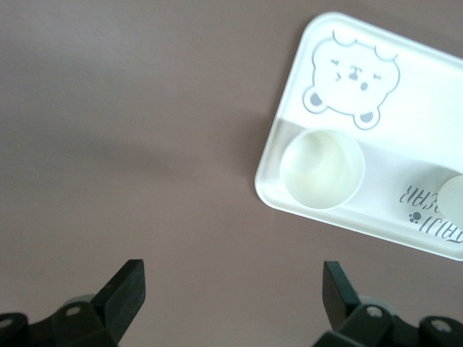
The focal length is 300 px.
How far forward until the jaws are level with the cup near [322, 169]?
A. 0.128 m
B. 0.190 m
B
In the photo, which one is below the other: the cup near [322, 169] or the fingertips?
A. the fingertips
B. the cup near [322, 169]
A
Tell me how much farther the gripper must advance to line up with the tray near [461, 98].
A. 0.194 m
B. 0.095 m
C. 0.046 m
A
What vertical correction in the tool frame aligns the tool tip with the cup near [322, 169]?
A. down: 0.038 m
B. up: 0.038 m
B
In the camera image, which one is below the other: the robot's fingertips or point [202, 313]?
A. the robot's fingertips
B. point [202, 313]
B
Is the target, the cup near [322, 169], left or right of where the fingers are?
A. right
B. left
A
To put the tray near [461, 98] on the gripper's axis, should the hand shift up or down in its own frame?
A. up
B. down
A
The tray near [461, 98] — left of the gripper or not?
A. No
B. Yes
A
